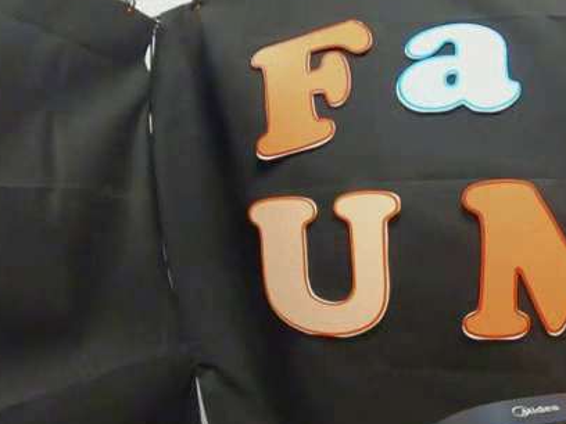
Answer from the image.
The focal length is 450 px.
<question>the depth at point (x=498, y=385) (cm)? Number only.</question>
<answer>63.2</answer>
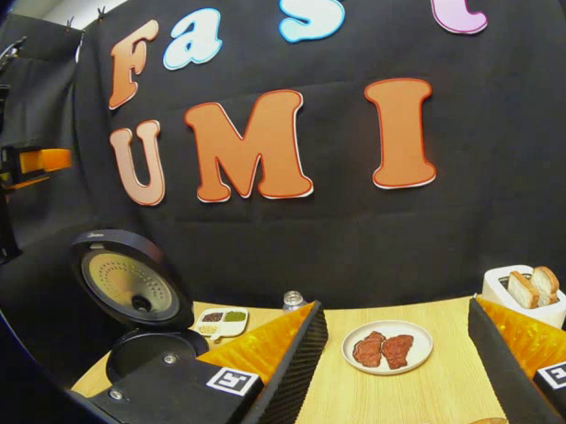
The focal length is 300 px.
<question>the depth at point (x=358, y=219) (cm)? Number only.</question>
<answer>74.1</answer>
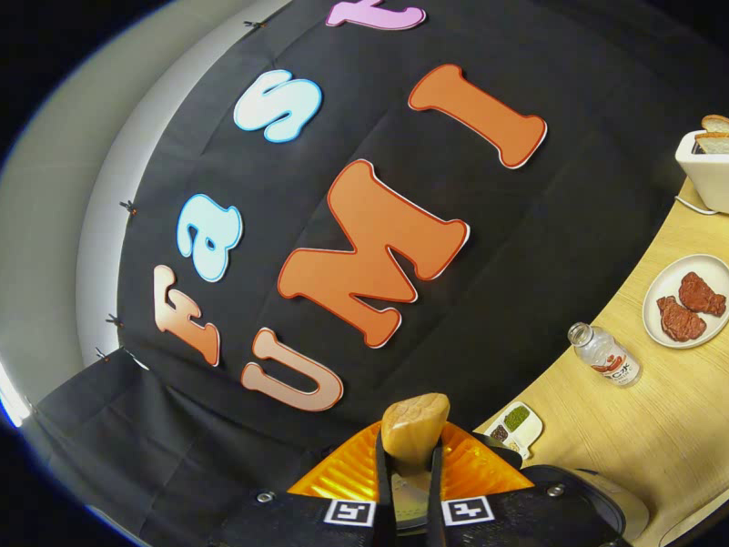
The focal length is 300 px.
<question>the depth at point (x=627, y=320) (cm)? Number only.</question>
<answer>40.8</answer>
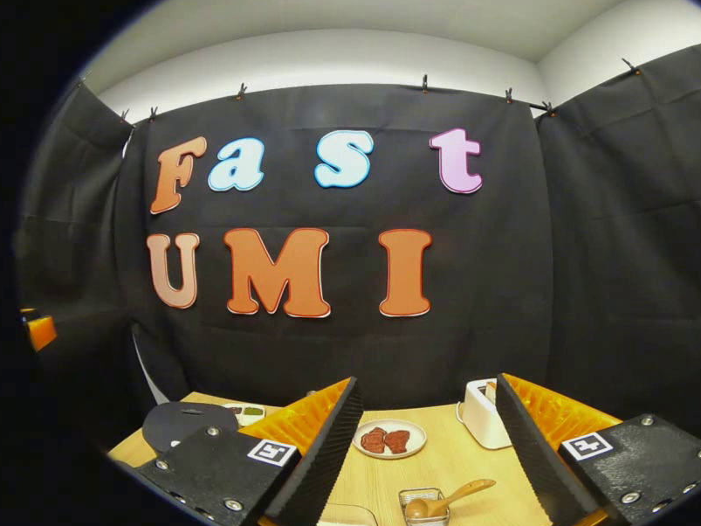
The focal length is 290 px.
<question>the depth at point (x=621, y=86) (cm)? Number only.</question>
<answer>40.4</answer>
